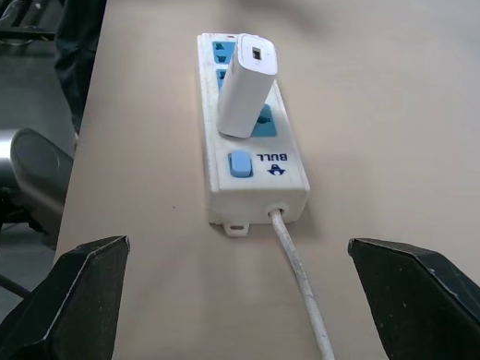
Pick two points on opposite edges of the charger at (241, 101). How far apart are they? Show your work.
True size ≈ 5.7 cm
Edge pixels: (231, 136), (261, 38)
Size in the image = √((261 - 231)² + (136 - 38)²) = 102 px
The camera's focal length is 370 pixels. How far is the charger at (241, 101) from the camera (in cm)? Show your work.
Distance = focal length · true size / size in the image = 370 · 5.7 / 102 = 20.7 cm
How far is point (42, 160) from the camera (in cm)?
41.4
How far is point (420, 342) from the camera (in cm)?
7.1
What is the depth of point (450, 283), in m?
0.07
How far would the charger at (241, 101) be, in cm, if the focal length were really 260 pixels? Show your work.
Distance = focal length · true size / size in the image = 260 · 5.7 / 102 = 14.5 cm
